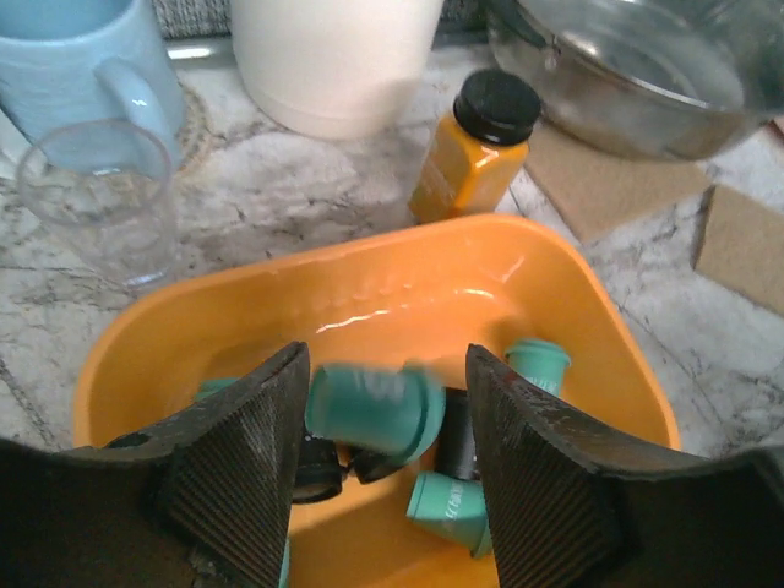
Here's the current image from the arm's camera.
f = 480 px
> How much do the fingers need to go left or right to get in line with the black coffee capsule at 456,452?
Right by 0.038 m.
> Robot, how far are your fingertips from the small yellow bottle?
0.144 m.
